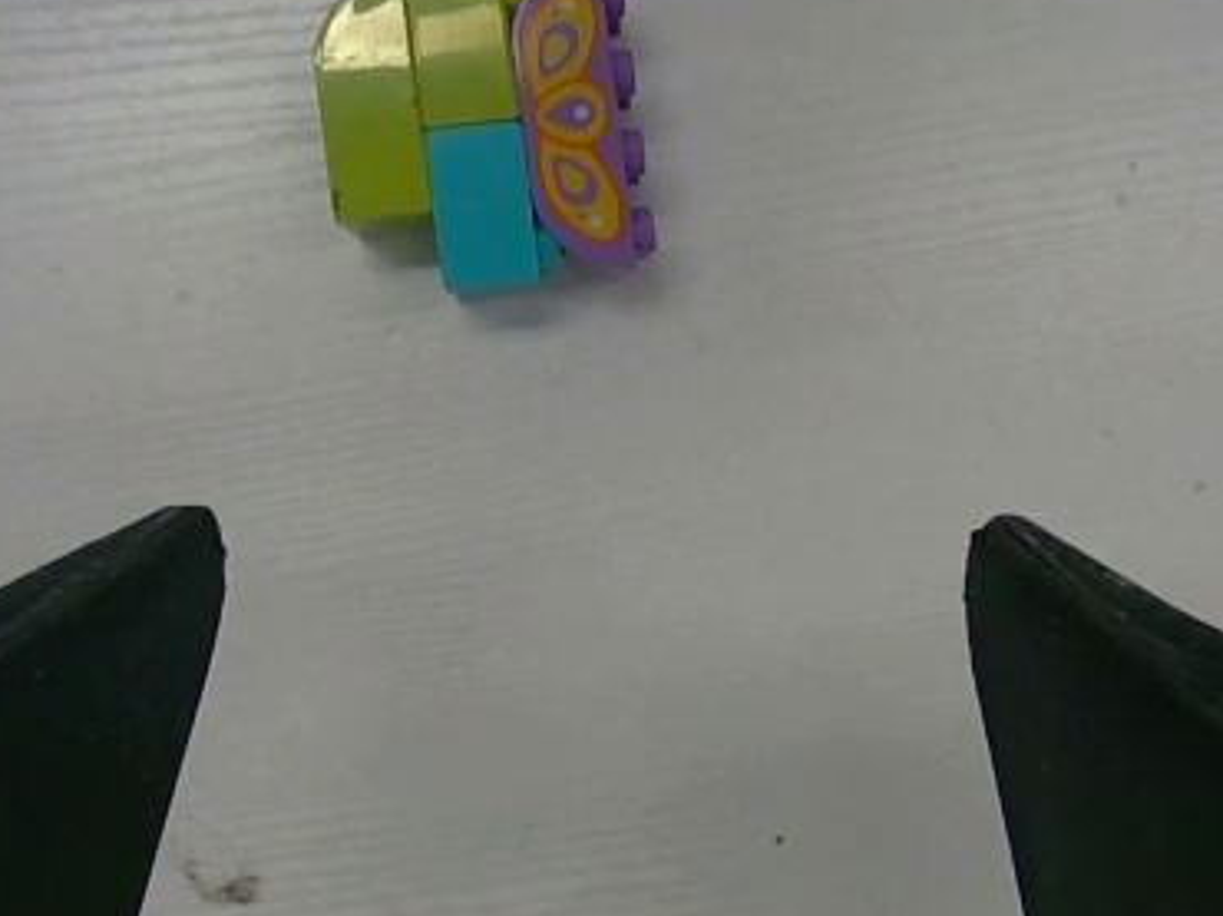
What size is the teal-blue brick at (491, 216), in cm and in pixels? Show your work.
Physical size ≈ 3.2 cm
Endpoints: (479, 123), (501, 290)
Size in pixels = √((501 - 479)² + (290 - 123)²) = 168 px
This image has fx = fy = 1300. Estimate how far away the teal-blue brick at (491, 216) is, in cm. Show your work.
Distance = focal length × physical size / size in pixels = 1300 × 3.2 / 168 = 24.8 cm
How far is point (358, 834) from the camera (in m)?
0.282
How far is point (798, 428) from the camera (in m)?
0.286
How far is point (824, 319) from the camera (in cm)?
28.6
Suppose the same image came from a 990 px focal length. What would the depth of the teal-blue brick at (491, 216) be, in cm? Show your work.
Distance = focal length × physical size / size in pixels = 990 × 3.2 / 168 = 18.9 cm
